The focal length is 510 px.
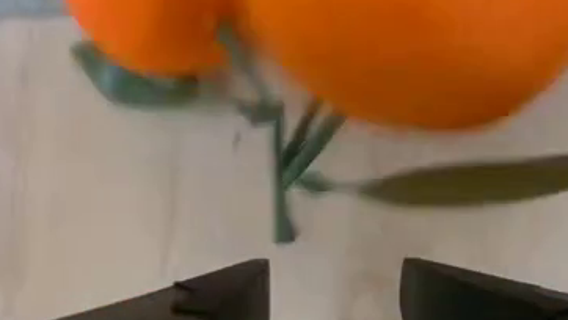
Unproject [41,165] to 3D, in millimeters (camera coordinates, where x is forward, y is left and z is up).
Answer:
(142, 68, -2)

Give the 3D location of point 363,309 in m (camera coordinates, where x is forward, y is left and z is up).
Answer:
(0.136, -0.022, -0.041)

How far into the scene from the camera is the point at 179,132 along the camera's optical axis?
0.454 ft

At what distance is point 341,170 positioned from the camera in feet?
0.443

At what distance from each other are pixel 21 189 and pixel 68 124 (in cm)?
2.3

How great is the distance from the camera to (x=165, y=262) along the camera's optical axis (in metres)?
0.140

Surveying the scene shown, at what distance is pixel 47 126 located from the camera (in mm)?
142

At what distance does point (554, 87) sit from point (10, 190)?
0.149 m

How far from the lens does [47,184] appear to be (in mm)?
142

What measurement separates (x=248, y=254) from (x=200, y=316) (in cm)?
7.7

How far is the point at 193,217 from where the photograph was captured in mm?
139

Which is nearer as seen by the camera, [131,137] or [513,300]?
[513,300]

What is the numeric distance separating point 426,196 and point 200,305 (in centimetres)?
8.3

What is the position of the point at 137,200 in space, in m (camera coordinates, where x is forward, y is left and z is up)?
(0.140, 0.041, -0.011)

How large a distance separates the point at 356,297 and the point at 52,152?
0.093 meters

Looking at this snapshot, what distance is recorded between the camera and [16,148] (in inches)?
5.63

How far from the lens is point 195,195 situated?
0.454ft

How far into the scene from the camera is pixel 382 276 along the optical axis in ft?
0.443

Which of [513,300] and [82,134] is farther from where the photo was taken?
[82,134]

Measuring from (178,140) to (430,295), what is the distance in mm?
79

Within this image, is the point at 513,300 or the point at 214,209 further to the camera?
the point at 214,209
